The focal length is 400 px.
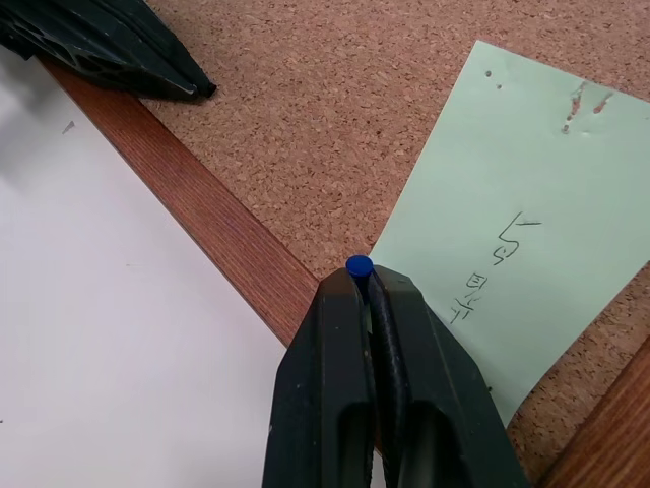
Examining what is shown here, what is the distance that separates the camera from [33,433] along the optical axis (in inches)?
4.28

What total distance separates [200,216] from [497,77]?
3.61 inches

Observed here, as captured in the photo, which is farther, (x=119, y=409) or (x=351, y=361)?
(x=119, y=409)

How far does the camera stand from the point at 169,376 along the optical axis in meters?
0.113

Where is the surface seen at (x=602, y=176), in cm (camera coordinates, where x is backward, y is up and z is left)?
(-8.9, 1.5, -6.4)

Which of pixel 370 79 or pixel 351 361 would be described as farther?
pixel 370 79

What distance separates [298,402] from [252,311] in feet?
0.195

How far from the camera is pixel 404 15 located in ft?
0.521

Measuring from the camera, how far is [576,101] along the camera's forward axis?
0.301ft

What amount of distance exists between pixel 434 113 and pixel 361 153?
0.096 feet

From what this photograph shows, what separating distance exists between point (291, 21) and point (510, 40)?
0.085 metres

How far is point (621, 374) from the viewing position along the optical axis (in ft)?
0.305

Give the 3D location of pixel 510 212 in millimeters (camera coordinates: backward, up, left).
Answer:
(-100, 8, -48)

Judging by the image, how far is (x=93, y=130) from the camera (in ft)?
0.522

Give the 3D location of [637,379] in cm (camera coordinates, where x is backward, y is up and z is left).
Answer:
(-9.1, -3.1, -7.3)

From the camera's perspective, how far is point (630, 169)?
8.6cm

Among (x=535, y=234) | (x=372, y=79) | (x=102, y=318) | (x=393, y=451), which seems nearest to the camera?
(x=393, y=451)

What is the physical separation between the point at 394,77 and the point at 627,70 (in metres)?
0.079

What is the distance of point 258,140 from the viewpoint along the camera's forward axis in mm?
136

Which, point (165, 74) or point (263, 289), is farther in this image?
point (165, 74)

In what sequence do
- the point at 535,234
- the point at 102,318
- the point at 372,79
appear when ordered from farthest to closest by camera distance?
the point at 372,79
the point at 102,318
the point at 535,234

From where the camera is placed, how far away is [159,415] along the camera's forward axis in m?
0.108

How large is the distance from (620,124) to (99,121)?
160 mm
